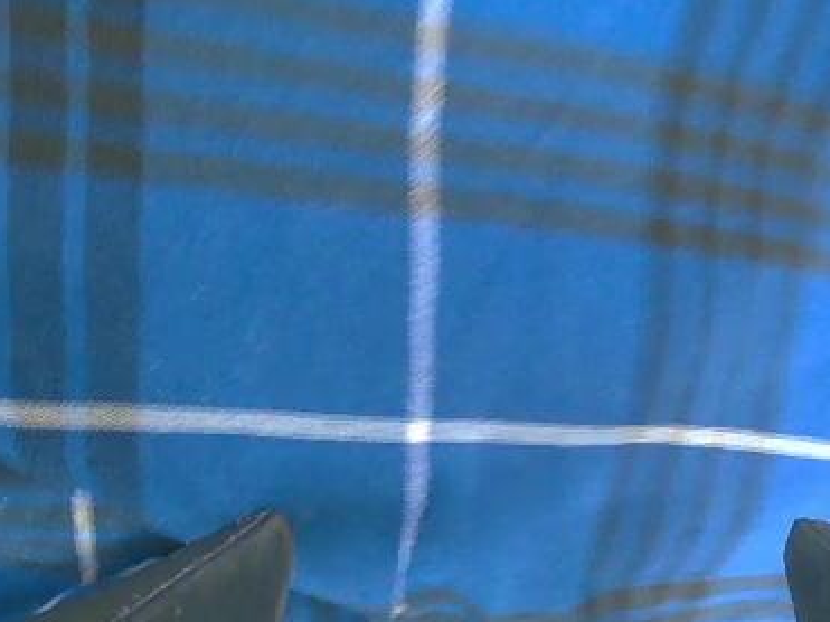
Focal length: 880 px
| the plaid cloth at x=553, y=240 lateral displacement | Right: 0.003 metres |
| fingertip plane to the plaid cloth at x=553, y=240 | 0.048 metres |
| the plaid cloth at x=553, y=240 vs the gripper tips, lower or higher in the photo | Higher |
